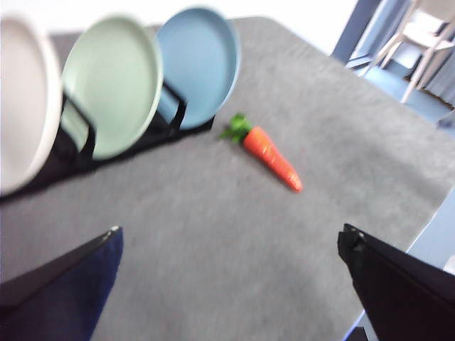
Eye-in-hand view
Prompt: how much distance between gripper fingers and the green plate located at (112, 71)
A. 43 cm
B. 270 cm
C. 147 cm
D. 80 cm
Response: A

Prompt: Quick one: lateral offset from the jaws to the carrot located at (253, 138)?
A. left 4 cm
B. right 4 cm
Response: B

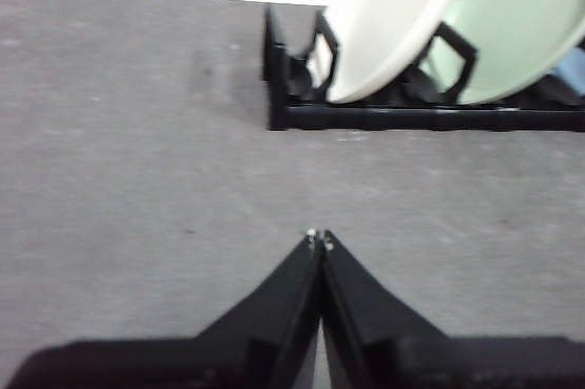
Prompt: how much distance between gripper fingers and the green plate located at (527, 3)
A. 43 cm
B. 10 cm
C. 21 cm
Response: A

